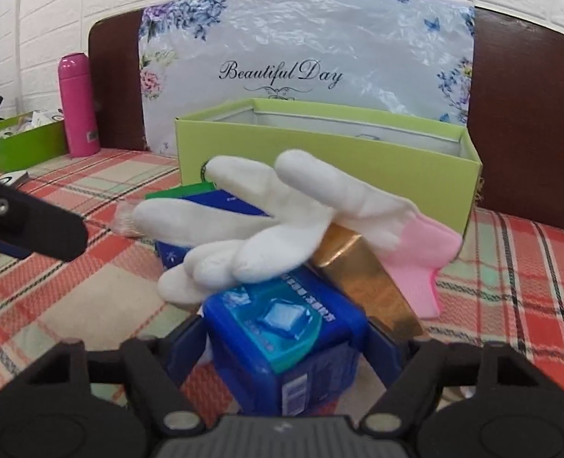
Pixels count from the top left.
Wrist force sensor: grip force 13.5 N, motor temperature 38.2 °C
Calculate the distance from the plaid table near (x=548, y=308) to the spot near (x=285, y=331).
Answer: 232 millimetres
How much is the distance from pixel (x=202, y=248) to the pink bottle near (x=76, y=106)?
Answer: 523 millimetres
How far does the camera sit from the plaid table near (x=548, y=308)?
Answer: 207 millimetres
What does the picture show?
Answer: A black gripper is at a blue package beneath a white glove, with a green box behind them on a plaid-covered table.
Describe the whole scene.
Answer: A table with a red and beige plaid cover holds a pile of items, including a white glove, blue packages and a brown shiny box. Behind them are an open light green box and a floral sheet reading "Beautiful Day", with a pink bottle off to the left. Black gripper fingers reach in from the bottom of the view.
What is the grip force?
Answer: 13.5 N
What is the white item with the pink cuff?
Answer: It is a knitted glove.
